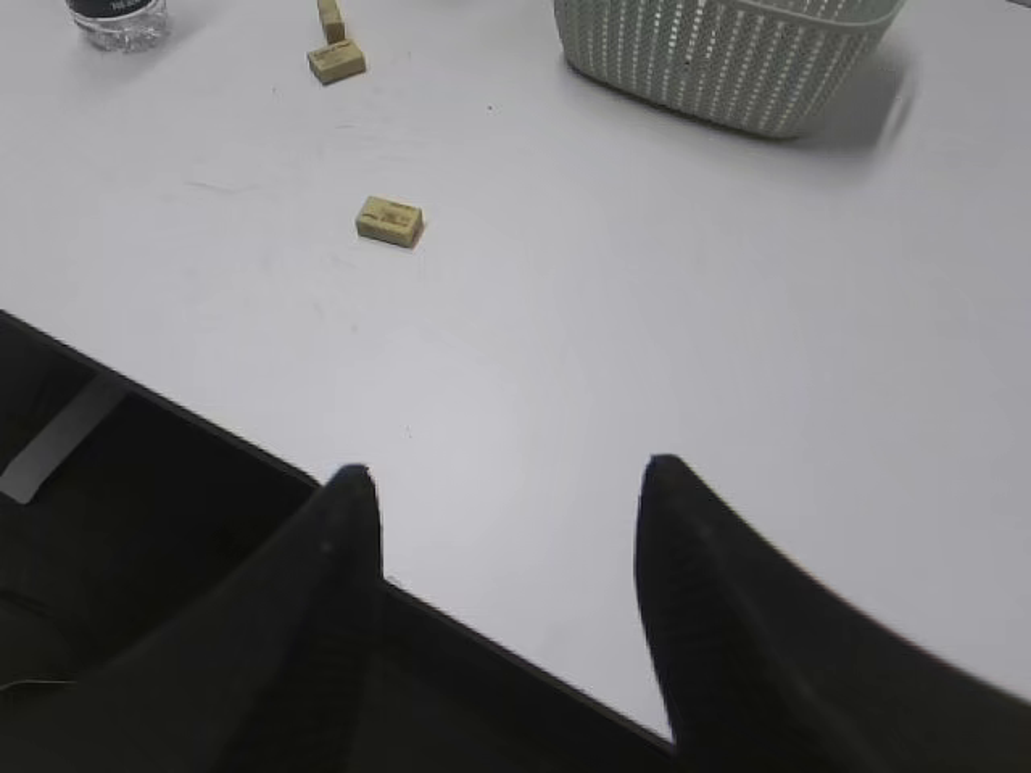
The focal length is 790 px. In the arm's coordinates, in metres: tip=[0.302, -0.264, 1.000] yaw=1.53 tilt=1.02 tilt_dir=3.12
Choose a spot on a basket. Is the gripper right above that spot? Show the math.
Basket: pixel (753, 65)
Going straight down, the gripper lands at: (519, 746)
Offset right in the picture ~ 0.138 m
Offset up in the picture ~ 0.338 m
Picture right, in the arm's axes = (cos(yaw), sin(yaw)) = (cos(1.53), sin(1.53)) = (0.041, 0.999)
Picture up, in the arm's axes = (-sin(yaw), cos(yaw)) = (-0.999, 0.041)
Move = offset right * picture right + offset up * picture up = 0.138 * (0.041, 0.999) + 0.338 * (-0.999, 0.041) = (-0.332, 0.152) m
Target = tip + move = (0.302, -0.264) + (-0.332, 0.152) = (-0.030, -0.112) m
Distance to move = sqrt((-0.332)**2 + 0.152**2) = 0.365 m
Lined up (within 0.02 m)? 0.365 >= 0.02, so no
